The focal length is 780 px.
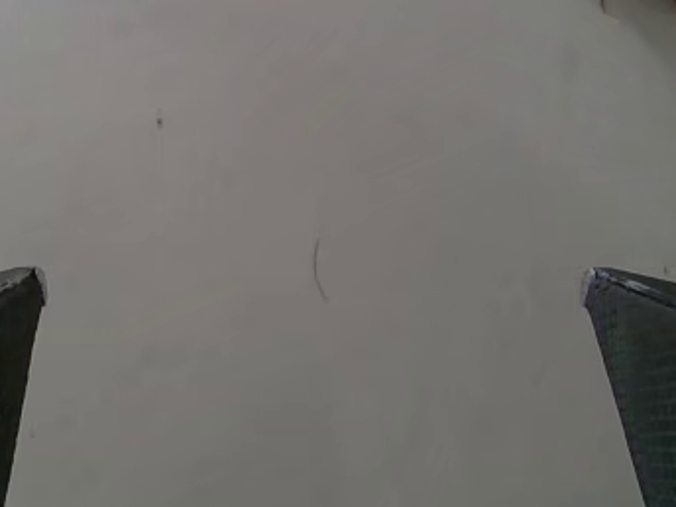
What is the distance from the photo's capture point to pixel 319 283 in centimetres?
14.6

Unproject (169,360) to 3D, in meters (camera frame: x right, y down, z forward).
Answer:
(-0.028, 0.018, 0.127)

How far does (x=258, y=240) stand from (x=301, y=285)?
0.012 m

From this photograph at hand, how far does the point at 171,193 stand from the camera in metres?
0.145

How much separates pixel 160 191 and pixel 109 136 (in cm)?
1.6

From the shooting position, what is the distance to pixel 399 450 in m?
0.132

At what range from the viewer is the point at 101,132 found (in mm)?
147

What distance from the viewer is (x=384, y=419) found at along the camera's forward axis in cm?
13.5

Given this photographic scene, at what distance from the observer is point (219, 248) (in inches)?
5.67

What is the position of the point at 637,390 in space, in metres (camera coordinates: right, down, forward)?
(0.036, 0.016, 0.099)

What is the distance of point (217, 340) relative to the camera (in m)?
0.133

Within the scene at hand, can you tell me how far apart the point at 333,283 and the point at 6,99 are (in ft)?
0.239

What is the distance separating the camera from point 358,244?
0.153 metres

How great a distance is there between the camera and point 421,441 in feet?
0.440

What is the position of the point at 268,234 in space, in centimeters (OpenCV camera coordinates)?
(-1.4, -0.4, 14.8)
